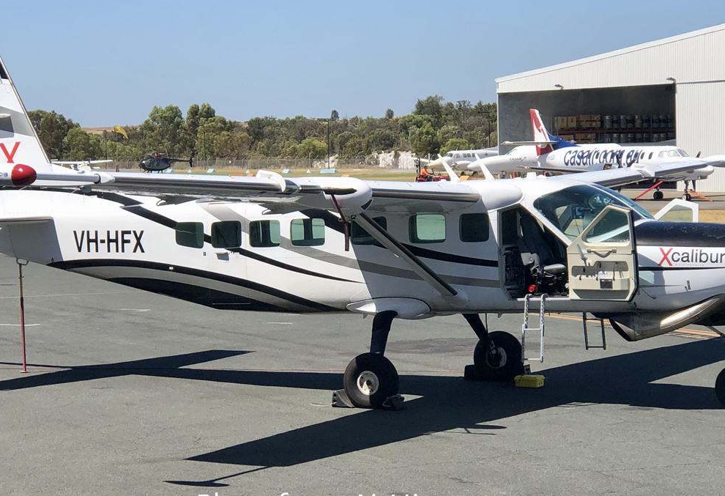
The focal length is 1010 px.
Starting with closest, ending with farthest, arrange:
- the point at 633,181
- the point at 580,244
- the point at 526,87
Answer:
the point at 580,244, the point at 633,181, the point at 526,87

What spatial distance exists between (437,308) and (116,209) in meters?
4.56

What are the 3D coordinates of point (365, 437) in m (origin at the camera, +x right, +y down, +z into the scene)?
(0.03, 1.99, 10.65)

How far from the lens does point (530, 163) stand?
2753 inches

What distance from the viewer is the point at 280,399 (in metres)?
12.6

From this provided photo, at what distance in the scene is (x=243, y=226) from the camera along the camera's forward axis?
1304 cm

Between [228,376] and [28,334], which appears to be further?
[28,334]

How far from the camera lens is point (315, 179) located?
10.5m

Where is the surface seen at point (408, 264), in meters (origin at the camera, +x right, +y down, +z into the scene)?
(0.56, 0.20, 12.28)

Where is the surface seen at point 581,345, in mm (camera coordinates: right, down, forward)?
(3582, 1588, 16512)

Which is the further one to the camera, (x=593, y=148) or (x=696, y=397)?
(x=593, y=148)

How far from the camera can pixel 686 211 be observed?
14031 millimetres

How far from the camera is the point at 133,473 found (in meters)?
9.38

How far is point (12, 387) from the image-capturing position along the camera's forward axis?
13.3m

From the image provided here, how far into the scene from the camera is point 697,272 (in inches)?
435

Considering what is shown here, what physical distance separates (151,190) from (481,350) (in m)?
5.36

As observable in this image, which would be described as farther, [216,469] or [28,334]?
[28,334]

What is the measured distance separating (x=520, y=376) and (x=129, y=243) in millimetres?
5492

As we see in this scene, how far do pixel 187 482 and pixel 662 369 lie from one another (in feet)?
25.4

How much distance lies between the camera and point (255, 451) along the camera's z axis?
10.1 meters

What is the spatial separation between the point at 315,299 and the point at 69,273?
1734 centimetres

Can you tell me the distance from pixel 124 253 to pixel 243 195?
3.58 metres

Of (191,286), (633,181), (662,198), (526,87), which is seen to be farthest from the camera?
(526,87)
